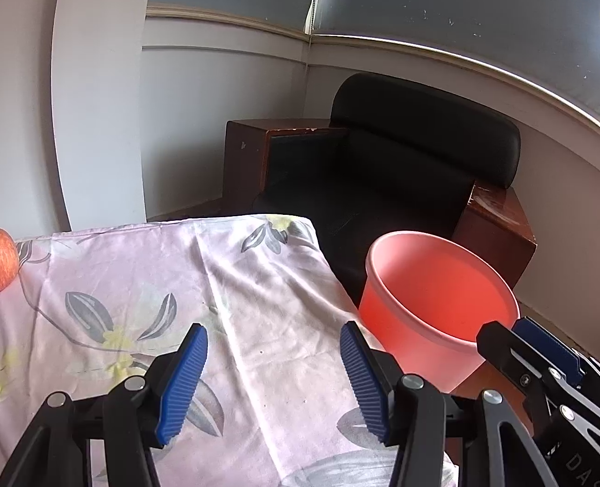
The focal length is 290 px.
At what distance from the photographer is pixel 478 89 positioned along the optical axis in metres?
0.87

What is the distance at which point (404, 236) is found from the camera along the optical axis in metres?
0.40

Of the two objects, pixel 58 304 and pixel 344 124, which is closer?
pixel 58 304

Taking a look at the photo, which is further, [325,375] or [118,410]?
[325,375]

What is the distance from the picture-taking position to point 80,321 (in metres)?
0.21

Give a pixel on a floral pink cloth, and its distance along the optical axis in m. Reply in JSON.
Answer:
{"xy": [260, 313], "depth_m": 0.278}

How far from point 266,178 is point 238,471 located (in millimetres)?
775

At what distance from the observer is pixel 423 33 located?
932mm

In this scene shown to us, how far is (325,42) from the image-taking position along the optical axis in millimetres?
1213

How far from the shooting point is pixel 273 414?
18.8cm

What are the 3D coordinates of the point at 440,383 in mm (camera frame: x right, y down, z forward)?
(166, 158, 273)

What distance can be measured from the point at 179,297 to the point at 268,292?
0.10 metres

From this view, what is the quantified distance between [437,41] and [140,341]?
1.42 metres

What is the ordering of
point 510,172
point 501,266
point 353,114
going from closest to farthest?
point 501,266 → point 510,172 → point 353,114

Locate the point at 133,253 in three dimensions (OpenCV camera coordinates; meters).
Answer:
(-0.205, 0.011, 0.309)

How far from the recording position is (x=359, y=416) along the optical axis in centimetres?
19.4

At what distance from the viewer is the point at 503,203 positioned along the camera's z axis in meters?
0.62

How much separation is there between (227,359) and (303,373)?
0.217 feet
